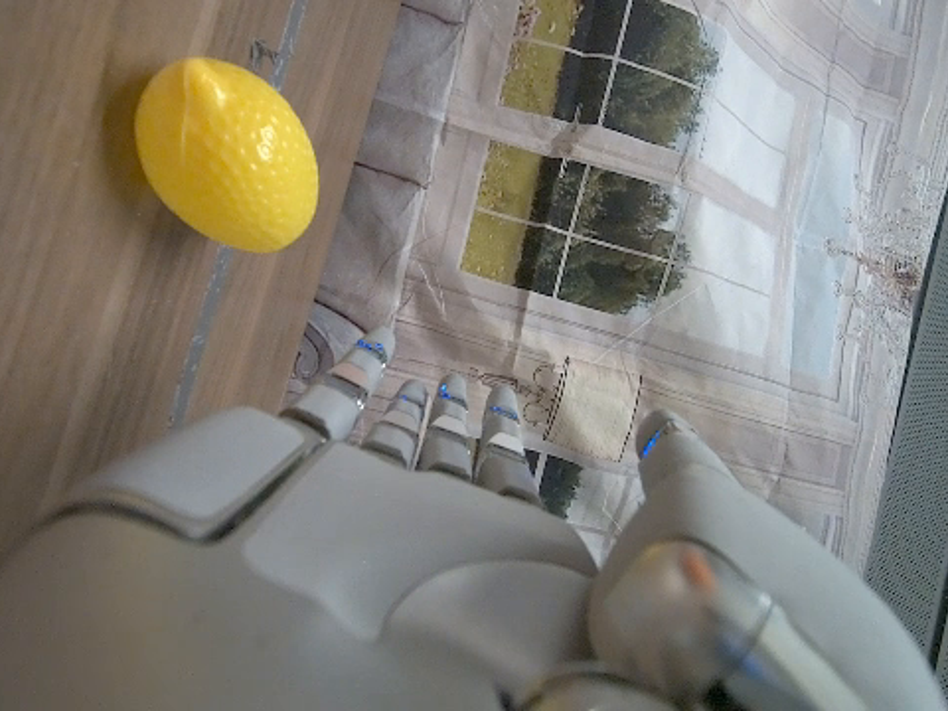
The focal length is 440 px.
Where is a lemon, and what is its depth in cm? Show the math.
Location: (228, 157)
Opposite edges: (172, 210), (283, 100)
Apparent size = sqrt((283 - 172)^2 + (210 - 100)^2) = 156 px
Actual size: about 5.3 cm
Distance = focal length * actual size / apparent size = 440 * 5.3 / 156 = 14.9 cm
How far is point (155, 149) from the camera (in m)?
0.14
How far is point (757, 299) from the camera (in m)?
0.56
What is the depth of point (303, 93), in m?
0.29
